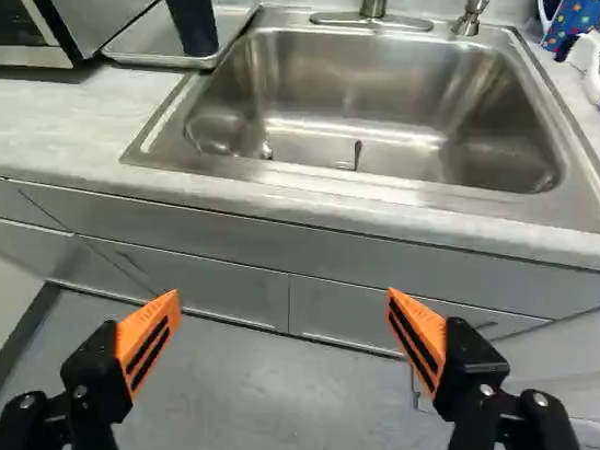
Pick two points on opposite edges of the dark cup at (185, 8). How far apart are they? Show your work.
Real span ≈ 7.3 cm
Edges: (169, 12), (212, 4)
Apparent span = √((212 − 169)² + (12 − 4)²) = 44 px
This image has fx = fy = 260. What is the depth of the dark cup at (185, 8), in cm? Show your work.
Distance = focal length × real span ÷ apparent span = 260 × 7.3 ÷ 44 = 43.1 cm
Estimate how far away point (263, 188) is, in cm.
32.3
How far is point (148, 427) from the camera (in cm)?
89.9
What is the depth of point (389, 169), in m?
0.626
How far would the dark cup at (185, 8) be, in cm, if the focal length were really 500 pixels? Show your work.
Distance = focal length × real span ÷ apparent span = 500 × 7.3 ÷ 44 = 83.0 cm
